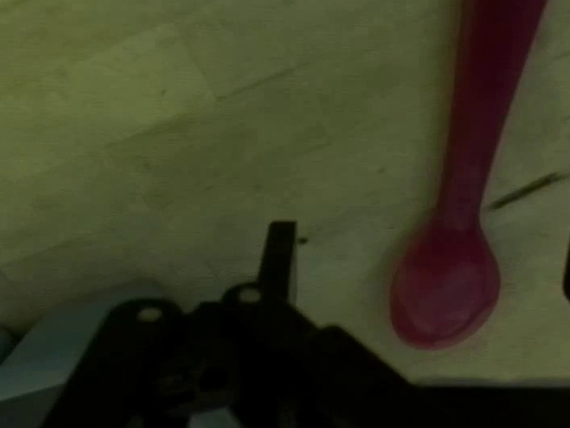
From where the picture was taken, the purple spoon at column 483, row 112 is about 15 cm away.
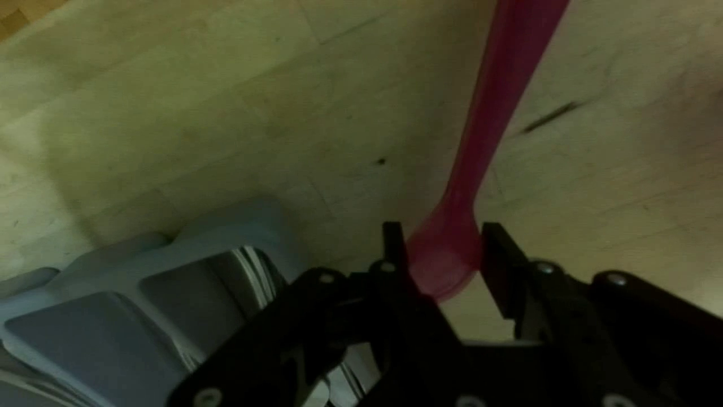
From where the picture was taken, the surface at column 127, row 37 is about 14 cm away.
